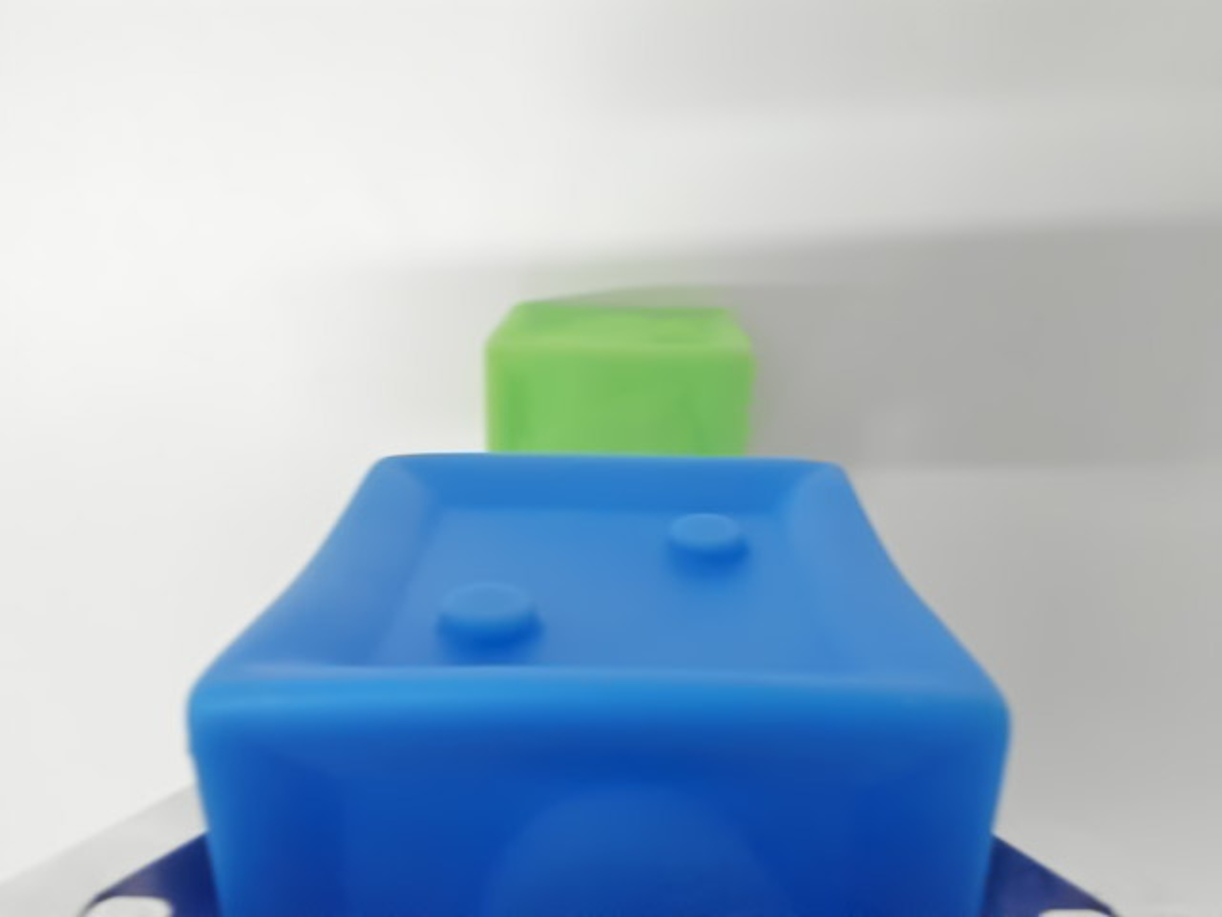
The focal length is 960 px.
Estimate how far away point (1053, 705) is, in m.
0.265
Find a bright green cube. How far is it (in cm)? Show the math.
Location: (652, 381)
Endpoints: (487, 375), (750, 379)
Size in the image = √((750 - 487)² + (379 - 375)²) = 263 px
Real size ≈ 5.1 cm
Depth = focal length · real size / size in the image = 960 · 5.1 / 263 = 18.6 cm
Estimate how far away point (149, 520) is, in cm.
25.0
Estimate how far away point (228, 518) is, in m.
0.250
